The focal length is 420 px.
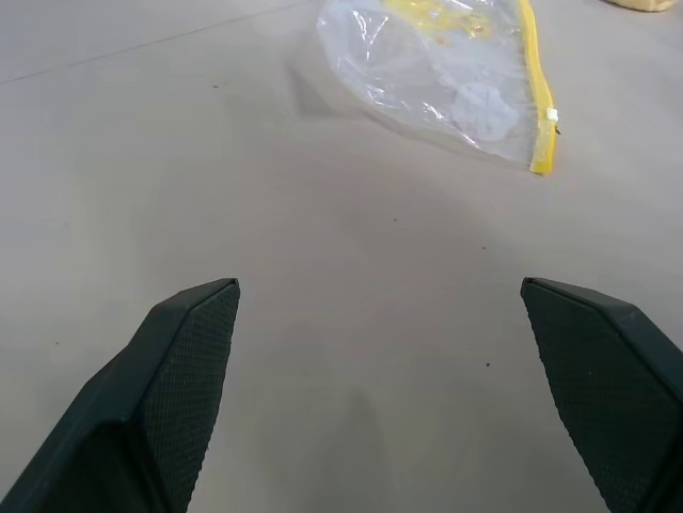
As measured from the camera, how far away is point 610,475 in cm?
7.0

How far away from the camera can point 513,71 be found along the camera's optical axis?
11.21 inches

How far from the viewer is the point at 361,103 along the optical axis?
0.242 meters

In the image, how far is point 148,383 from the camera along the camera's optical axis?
59mm

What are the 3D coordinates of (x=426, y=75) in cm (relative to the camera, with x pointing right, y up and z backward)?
(5.3, 11.6, -26.6)

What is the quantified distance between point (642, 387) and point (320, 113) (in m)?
0.206

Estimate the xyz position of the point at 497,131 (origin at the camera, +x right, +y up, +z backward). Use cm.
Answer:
(9.1, 7.4, -24.5)

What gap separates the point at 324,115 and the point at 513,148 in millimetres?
109

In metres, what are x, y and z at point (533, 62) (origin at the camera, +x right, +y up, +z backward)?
(0.134, 0.138, -0.294)

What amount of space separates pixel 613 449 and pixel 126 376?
0.257ft

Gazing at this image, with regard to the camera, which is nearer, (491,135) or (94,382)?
(94,382)

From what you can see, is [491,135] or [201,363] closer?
[201,363]

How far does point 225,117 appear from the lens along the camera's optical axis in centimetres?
22.0

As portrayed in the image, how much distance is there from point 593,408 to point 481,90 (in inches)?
9.38

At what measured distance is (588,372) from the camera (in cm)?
7.6

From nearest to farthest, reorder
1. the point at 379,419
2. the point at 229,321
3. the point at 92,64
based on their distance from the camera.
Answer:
the point at 229,321 < the point at 379,419 < the point at 92,64

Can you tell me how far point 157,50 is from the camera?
248mm

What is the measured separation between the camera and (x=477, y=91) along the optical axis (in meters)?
0.265

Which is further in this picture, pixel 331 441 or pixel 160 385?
pixel 331 441

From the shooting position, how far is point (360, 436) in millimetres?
125

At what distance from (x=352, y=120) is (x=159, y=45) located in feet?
0.422

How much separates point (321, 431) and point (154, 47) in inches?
9.54

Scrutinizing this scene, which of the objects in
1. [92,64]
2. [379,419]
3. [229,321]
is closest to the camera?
[229,321]
